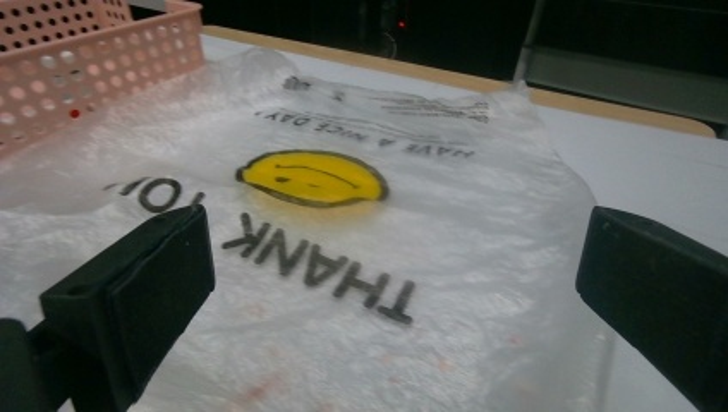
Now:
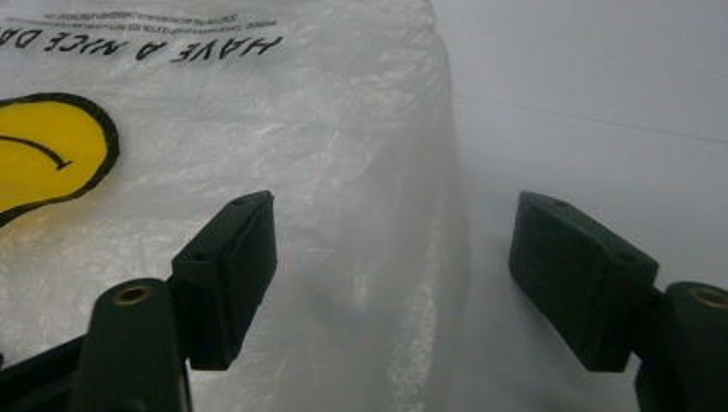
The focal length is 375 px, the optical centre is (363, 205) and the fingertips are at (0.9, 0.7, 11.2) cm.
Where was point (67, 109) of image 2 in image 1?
[344, 161]
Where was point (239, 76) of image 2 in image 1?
[452, 164]
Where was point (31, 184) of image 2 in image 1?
[343, 192]
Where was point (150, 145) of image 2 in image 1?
[406, 186]
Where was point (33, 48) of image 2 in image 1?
[307, 127]
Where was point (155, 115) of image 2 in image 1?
[403, 173]
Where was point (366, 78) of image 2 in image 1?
[532, 176]
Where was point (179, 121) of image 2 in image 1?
[420, 178]
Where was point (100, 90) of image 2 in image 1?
[362, 155]
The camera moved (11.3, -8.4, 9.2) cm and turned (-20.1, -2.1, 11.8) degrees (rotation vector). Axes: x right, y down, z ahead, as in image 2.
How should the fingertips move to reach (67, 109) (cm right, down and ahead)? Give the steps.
Same point in image 1: (344, 161)
Lens distortion: small
Corrected for the turn = (344, 161) rotated by (20.1, 2.1, -11.8) degrees = (332, 21)
Disparity in x = 332 - 67 = 265 px
Pixels from centre = 332 - 363 = -31 px
Depth = (focal length × move right - pixels from centre × move ahead) / disparity = (375 × 11.3 - (-31) × 9.2) / 265 = (4237.5 - (-285.2)) / 265 = 4522.7 / 265 = 17.1 cm
Right of the camera ≈ -13.6 cm
Down from the camera ≈ -4.5 cm
Offset = (right, down, depth) - fingertips = (-13.6, -4.5, 17.1) - (0.9, 0.7, 11.2) = (-14.5, -5.2, 5.9) cm
Between the fingers? no
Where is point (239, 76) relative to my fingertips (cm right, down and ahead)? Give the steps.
Same point in image 1: (452, 164)
Lens distortion: small
Corrected for the turn = (452, 164) rotated by (20.1, 2.1, -11.8) degrees = (452, -3)
Disparity in x = 452 - 239 = 213 px
Pixels from centre = 452 - 363 = 89 px
Depth = (focal length × move right - pixels from centre × move ahead) / disparity = (375 × 11.3 - 89 × 9.2) / 213 = (4237.5 - 818.8) / 213 = 3418.7 / 213 = 16.1 cm
Right of the camera = (x - centre x) × depth / focal length = (239 - 363) × 16.1 / 375 = -5.3 cm
Down from the camera = (y - centre y) × depth / focal length = (76 - 205) × 16.1 / 375 = -5.5 cm
Offset = (right, down, depth) - fingertips = (-5.3, -5.5, 16.1) - (0.9, 0.7, 11.2) = (-6.2, -6.2, 4.9) cm
Between the fingers? no
